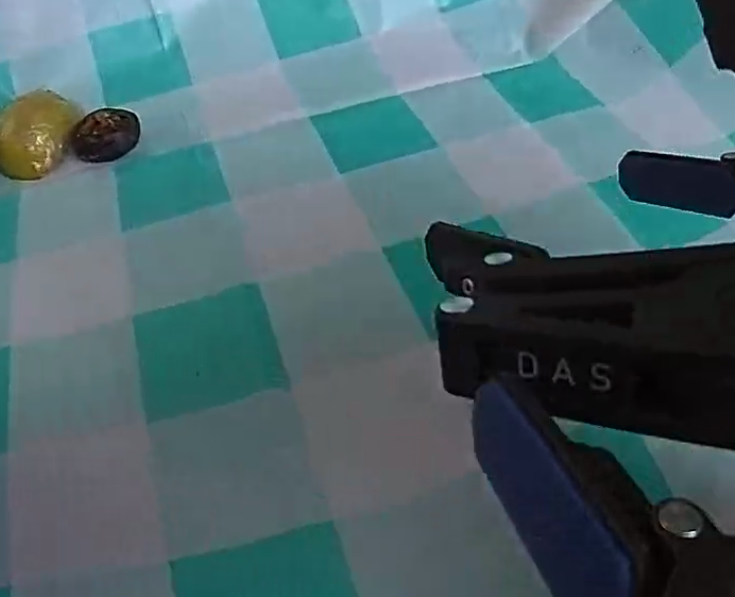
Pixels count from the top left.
From the lens, pixel column 112, row 266 is about 288 mm away.
Going straight from pixel column 198, row 422 to pixel column 112, row 266 covers 99 mm.
Straight-line distance, pixel column 3, row 328 to pixel column 298, row 234: 143 mm.
Pixel column 3, row 328 lies at roughly 263 mm from the camera.
